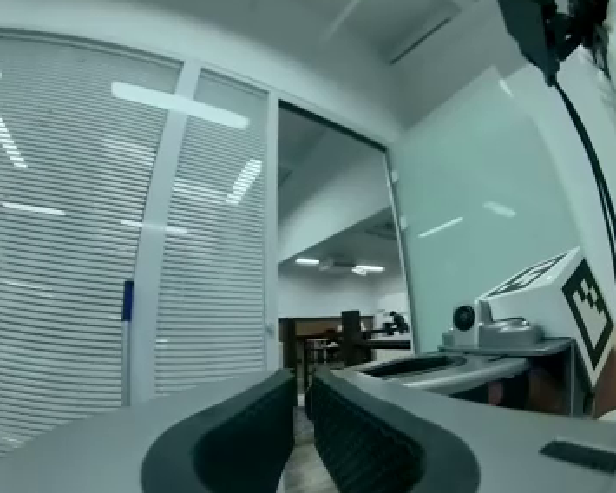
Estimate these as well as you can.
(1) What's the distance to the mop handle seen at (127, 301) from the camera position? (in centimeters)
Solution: Looks like 75.5 cm.
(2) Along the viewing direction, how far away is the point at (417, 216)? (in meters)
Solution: 1.656 m or so.
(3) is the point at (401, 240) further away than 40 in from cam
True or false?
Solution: true
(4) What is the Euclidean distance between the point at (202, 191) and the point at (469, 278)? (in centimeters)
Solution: Roughly 143.0 cm.
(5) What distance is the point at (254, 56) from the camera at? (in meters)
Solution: Around 1.402 m.
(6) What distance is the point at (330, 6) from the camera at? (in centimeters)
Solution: I'd say 194.6 cm.
